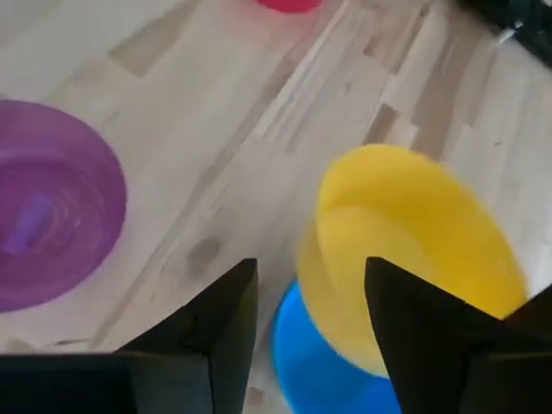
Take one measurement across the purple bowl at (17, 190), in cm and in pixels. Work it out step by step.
Physical size: about 12.2 cm
Edges: (16, 101), (16, 308)
Size in pixels = 308 - 101 = 207 px
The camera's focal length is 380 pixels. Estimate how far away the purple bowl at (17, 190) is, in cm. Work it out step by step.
Depth = focal length * physical size / size in pixels = 380 * 12.2 / 207 = 22.4 cm
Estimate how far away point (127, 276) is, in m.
0.25
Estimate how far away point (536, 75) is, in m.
0.47
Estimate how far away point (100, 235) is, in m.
0.25
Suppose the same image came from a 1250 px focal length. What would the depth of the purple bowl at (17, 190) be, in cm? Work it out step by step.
Depth = focal length * physical size / size in pixels = 1250 * 12.2 / 207 = 73.7 cm
